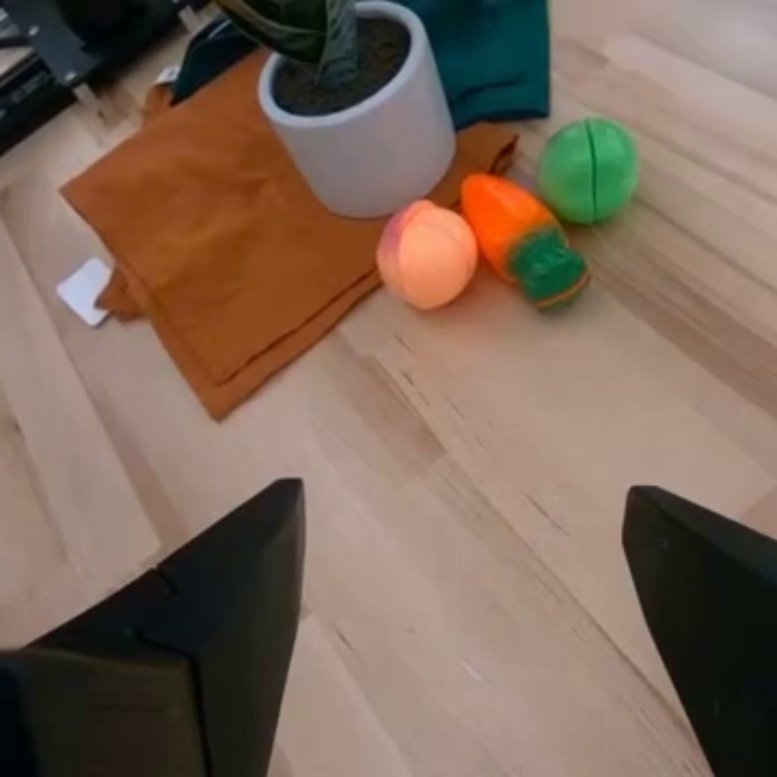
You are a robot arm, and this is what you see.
If every pixel's y is replaced by the image height minus y, which side of the green ball at (x=585, y=175) does the peach-coloured ball at (x=428, y=249) land on, left or right?
left

On a centred gripper, which side is a bumper pad against the green ball at (x=585, y=175) least needed, left or right?
left

Suppose another picture is butted against this photo's left edge. Is the brown cloth at (x=247, y=270) nearer that shared border than the opposite edge?
yes

